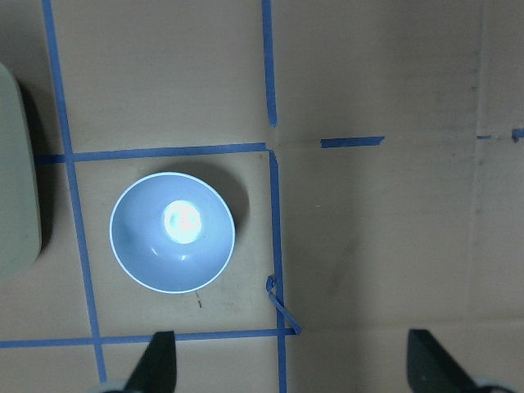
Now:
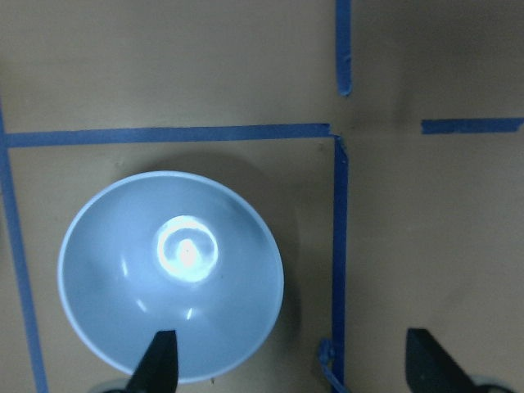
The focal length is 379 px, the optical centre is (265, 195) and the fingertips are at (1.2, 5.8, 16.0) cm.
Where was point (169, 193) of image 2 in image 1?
[170, 186]
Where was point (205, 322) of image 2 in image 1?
[192, 262]
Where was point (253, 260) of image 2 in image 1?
[220, 226]
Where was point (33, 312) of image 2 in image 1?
[88, 262]
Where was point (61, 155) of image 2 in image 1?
[106, 165]
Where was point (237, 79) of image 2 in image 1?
[209, 118]
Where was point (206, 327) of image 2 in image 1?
[193, 265]
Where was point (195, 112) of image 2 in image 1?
[185, 138]
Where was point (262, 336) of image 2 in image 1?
[223, 267]
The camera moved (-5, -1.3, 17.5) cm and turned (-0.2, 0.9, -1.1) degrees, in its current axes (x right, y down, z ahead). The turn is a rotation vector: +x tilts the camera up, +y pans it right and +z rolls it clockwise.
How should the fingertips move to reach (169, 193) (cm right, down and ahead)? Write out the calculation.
Same point in image 1: (170, 186)
Lens distortion: small, but the shift is too small to rely on once the turn is undone
Estimated depth ≈ 25.0 cm
Right of the camera = (x − centre x) × depth / focal length = (169 − 265) × 25.0 / 379 = -6.3 cm
Down from the camera = (y − centre y) × depth / focal length = (193 − 195) × 25.0 / 379 = -0.1 cm
Offset = (right, down, depth) − fingertips = (-6.3, -0.1, 25.0) − (1.2, 5.8, 16.0) = (-7.5, -5.9, 9.0) cm
Is that point where the fingertips would close? no
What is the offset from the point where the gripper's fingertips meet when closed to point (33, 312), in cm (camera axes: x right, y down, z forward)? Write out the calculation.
Same point in image 1: (88, 262)
Lens distortion: small
With the camera's turn undone = (88, 262) rotated by (0.2, -0.9, 1.1) degrees = (80, 258)
Disparity in y = 258 − 312 = -54 px
Pixels from centre = 258 − 195 = 63 px
Depth = (focal length × move down − pixels from centre × move ahead) / disparity = (379 × (-1.3) − 63 × 17.5) / (-54) = (-492.7 − 1102.5) / (-54) = -1595.2 / (-54) = 29.5 cm
Right of the camera = (x − centre x) × depth / focal length = (33 − 265) × 29.5 / 379 = -18.1 cm
Down from the camera = (y − centre y) × depth / focal length = (312 − 195) × 29.5 / 379 = 9.1 cm
Offset = (right, down, depth) − fingertips = (-18.1, 9.1, 29.5) − (1.2, 5.8, 16.0) = (-19.3, 3.3, 13.5) cm
Is that point where the fingertips would close? no
